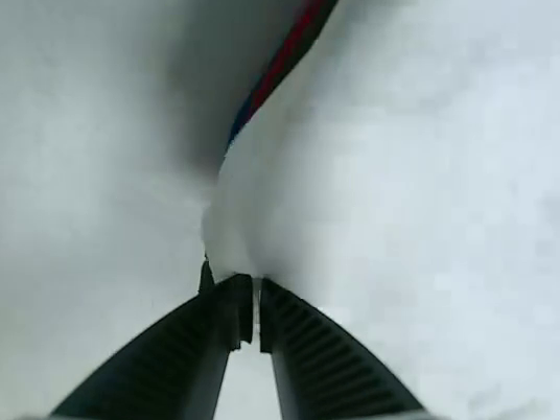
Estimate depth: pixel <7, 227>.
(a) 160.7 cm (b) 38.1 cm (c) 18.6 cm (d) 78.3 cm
(c) 18.6 cm
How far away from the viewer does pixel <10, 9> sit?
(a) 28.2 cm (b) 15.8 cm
(b) 15.8 cm
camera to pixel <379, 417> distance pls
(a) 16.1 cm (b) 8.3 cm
(b) 8.3 cm
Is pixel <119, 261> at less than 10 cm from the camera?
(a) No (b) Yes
(a) No
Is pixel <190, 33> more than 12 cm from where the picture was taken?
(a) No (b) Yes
(b) Yes
